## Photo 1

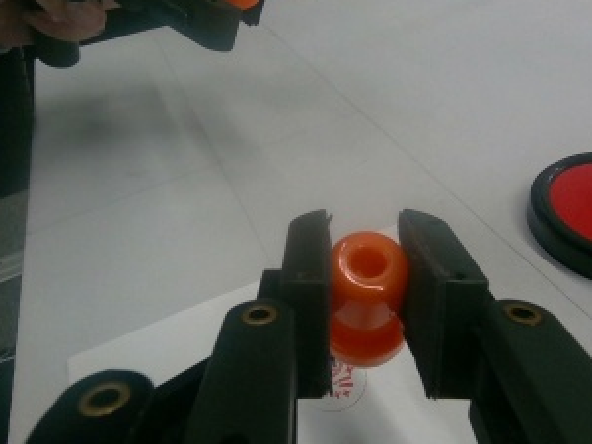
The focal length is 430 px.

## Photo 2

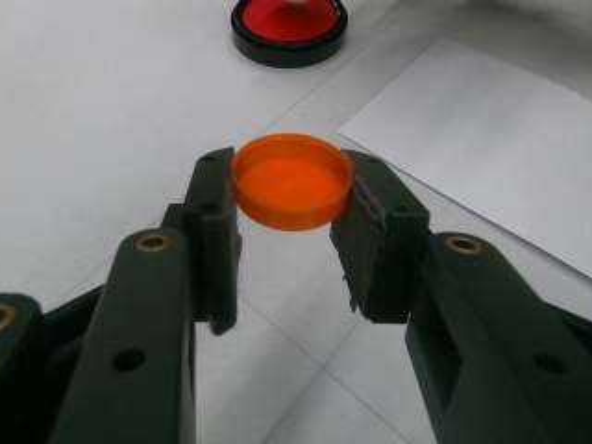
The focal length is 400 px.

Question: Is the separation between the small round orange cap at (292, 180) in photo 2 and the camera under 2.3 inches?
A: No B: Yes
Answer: A

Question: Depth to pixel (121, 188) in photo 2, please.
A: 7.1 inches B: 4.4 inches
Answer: A

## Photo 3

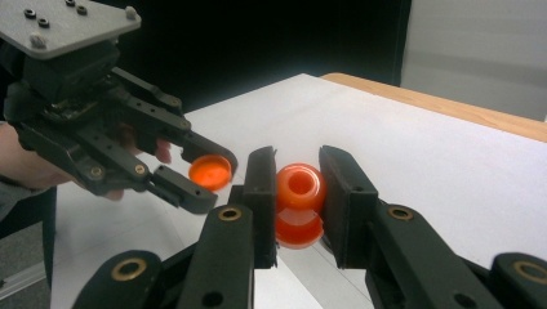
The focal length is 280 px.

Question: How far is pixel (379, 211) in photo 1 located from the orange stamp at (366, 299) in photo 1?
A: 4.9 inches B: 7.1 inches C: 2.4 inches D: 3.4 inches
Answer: A

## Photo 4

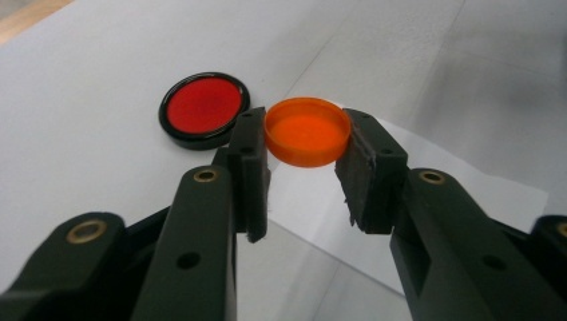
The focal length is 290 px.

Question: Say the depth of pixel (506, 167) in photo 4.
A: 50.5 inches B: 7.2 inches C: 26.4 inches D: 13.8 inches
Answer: B

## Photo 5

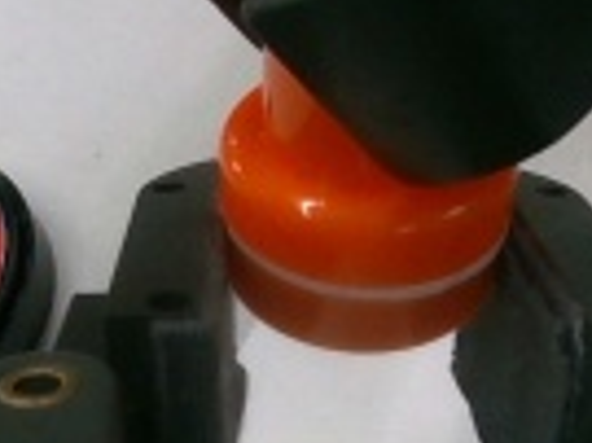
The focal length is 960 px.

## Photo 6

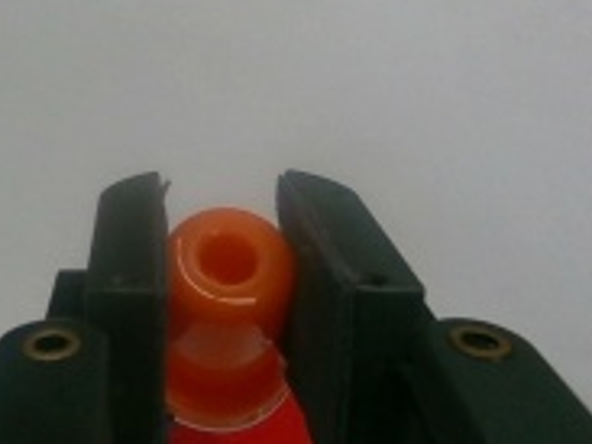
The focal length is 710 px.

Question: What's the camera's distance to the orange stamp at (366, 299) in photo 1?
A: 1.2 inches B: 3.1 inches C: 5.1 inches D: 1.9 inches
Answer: B

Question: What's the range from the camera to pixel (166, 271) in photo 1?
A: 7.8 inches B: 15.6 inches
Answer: A

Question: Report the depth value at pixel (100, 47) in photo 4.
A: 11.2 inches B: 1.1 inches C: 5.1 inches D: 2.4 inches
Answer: A

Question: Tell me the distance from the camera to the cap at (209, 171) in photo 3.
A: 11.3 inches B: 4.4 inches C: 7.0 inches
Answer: C

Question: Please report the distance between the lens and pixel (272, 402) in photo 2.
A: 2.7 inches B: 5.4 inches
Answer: B

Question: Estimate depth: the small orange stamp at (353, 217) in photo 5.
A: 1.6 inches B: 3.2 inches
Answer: B

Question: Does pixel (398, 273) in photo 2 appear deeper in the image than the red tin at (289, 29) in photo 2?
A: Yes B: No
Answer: B

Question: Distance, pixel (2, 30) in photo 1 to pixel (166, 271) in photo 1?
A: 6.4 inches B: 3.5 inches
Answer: A

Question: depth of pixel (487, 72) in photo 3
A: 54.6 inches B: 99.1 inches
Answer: A

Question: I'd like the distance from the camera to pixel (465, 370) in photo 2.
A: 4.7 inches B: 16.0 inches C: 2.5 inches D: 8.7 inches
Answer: C

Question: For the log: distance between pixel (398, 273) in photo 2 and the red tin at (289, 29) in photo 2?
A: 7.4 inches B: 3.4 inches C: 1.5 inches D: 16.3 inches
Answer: A

